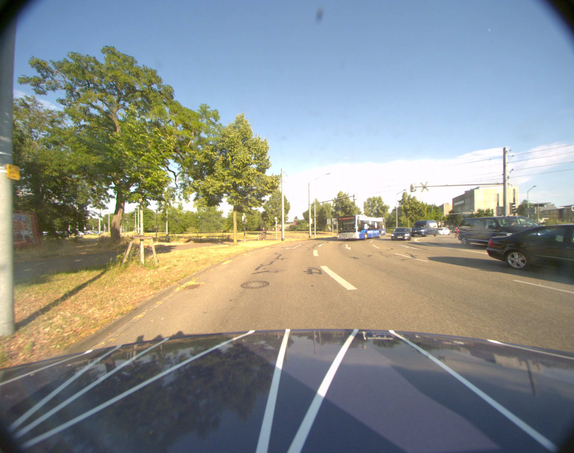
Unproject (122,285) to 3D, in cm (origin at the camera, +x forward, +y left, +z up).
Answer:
(583, 478, -163)

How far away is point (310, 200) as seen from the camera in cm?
3110

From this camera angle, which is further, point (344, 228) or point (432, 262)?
point (344, 228)

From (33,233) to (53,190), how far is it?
676 centimetres

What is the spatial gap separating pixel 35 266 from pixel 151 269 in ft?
19.5

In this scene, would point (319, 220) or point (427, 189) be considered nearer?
point (427, 189)

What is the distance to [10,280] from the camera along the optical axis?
6486 millimetres

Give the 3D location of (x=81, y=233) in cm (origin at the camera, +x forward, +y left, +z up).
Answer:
(2037, 2088, -49)

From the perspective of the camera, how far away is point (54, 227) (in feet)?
63.1

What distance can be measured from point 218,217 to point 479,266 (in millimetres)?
61070

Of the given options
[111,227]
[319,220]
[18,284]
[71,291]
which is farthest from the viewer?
[319,220]

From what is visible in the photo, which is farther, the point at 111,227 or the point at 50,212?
the point at 50,212

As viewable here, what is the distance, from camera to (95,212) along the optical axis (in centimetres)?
2061

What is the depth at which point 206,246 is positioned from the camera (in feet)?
60.7

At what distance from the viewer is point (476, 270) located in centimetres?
727

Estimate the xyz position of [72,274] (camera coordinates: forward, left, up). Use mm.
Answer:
(7062, 7536, -1599)

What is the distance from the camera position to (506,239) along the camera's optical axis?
671 centimetres

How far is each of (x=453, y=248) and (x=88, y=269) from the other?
69.2 feet

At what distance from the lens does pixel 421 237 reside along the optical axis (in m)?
30.4

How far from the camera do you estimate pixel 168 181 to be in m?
8.47

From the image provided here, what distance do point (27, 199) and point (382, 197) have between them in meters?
52.3

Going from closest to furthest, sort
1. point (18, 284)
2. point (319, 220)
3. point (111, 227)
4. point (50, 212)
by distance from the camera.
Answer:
point (18, 284), point (111, 227), point (50, 212), point (319, 220)

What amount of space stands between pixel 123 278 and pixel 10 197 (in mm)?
20309
